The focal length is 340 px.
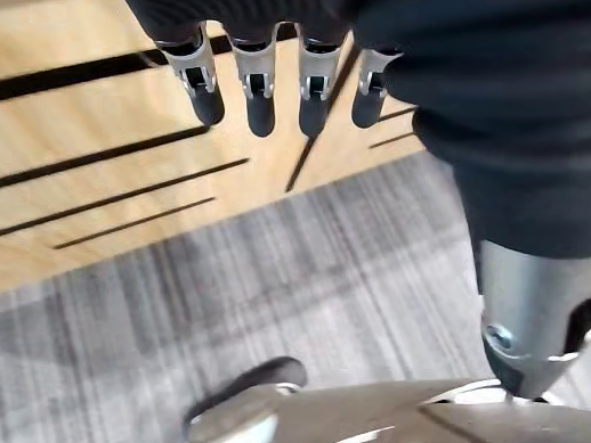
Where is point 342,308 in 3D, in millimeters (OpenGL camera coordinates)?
(88, -160, -646)

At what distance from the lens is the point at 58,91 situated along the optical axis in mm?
214

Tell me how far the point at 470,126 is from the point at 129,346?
0.625m

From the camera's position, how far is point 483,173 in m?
0.064

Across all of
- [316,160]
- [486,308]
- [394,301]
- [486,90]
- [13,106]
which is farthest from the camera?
[394,301]

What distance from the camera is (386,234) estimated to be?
714 mm

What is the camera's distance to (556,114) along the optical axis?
0.166ft

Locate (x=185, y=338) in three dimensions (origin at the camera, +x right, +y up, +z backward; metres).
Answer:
(-0.183, -0.195, -0.583)

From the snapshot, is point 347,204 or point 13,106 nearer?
point 13,106

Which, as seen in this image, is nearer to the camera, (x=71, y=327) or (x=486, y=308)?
(x=486, y=308)

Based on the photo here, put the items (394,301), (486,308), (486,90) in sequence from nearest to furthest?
(486,90), (486,308), (394,301)

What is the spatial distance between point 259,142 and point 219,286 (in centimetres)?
32.3

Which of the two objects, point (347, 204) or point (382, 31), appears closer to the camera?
point (382, 31)

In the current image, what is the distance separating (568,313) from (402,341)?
0.612m

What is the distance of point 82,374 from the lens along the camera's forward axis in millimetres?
542

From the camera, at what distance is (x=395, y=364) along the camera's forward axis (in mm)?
626

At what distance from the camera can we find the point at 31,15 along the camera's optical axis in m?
0.167

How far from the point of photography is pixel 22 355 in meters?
0.537

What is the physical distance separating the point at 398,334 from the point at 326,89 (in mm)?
593

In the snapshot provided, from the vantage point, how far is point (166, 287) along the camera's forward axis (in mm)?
603

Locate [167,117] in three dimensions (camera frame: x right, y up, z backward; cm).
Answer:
(-10.3, 8.4, -27.9)

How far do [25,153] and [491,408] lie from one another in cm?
32.9

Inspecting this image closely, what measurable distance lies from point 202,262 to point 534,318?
592 mm
